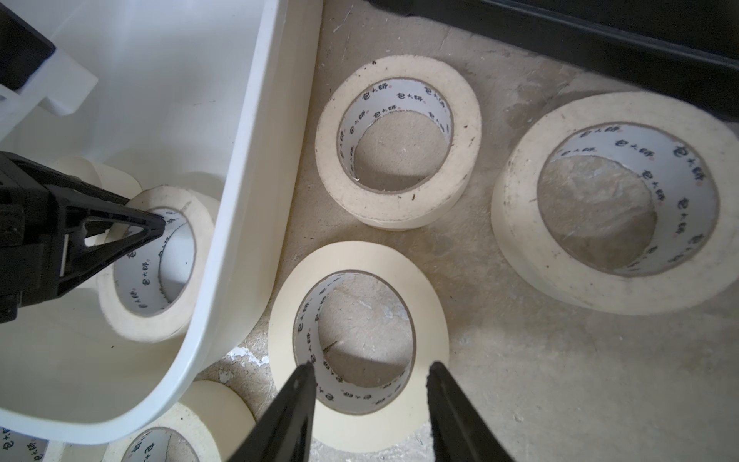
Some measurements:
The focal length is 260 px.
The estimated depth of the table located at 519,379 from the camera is 16.9cm.
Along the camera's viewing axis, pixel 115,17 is 31.9cm out.
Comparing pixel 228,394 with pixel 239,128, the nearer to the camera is pixel 239,128.
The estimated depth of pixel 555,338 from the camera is 16.8cm.
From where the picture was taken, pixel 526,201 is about 15.2cm away.
